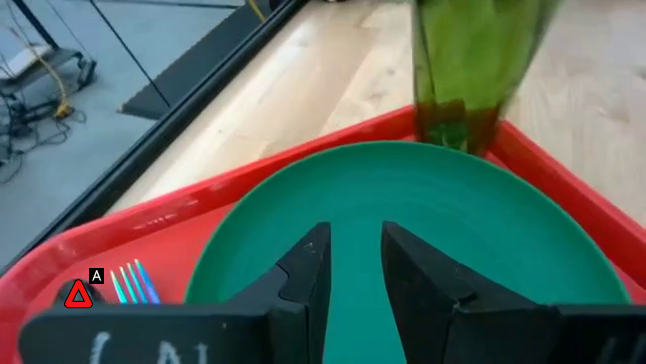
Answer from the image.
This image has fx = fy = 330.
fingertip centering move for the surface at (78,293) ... 0.186 m left / 0.095 m down.
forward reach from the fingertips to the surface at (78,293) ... 0.092 m.
